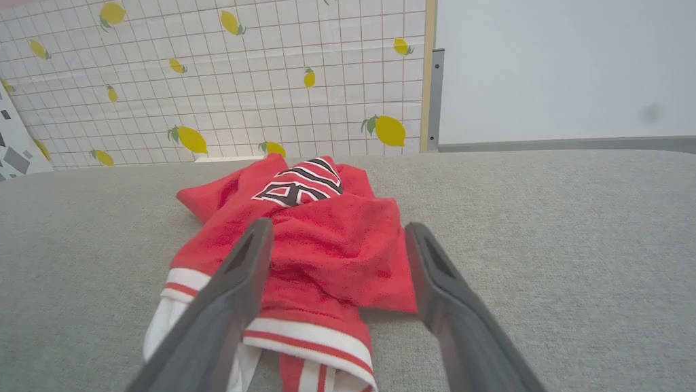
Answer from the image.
### camera distance: the garment near [333, 261] less than the spot at [540, 229]? Yes or no?
Yes

### Under 100 centimetres from the camera, the spot at [262, 61]? Yes or no?
Yes

### Next, the distance between the garment near [333, 261] and the spot at [558, 90]. Use cm.
~100.1 centimetres

### What is the depth value of the spot at [558, 90] (cm)?
~92.1 centimetres

### Based on this photo, what's the distance between the spot at [317, 179] and the spot at [74, 382] (cm)?
~18.2 centimetres

### The spot at [540, 229] to the spot at [1, 367], how far (cm)?
~38.6 centimetres

